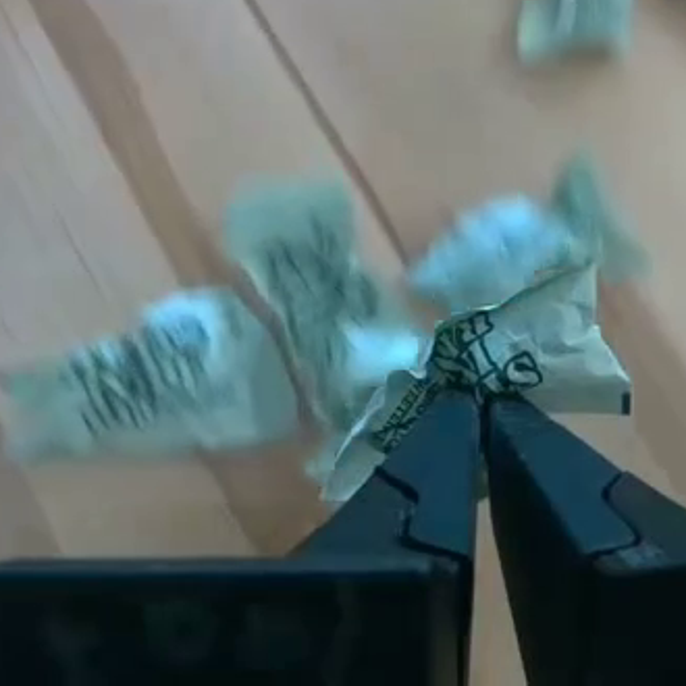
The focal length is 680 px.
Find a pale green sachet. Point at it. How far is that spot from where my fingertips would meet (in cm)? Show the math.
Where the fingertips would meet: at (495, 424), depth ≈ 10.9 cm
Pale green sachet: at (173, 387), depth ≈ 13.2 cm
Ahead = object depth − fingertip depth = 13.2 − 10.9 = 2.3 cm
Right of the fingertips ≈ -6.0 cm
Down from the fingertips ≈ -0.3 cm
Total distance = √(ahead² + right² + down²) = √(2.3² + (-6.0)² + (-0.3)²) = 6.4 cm
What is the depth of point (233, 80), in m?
0.156
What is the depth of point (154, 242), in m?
0.145
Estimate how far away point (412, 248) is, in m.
0.151
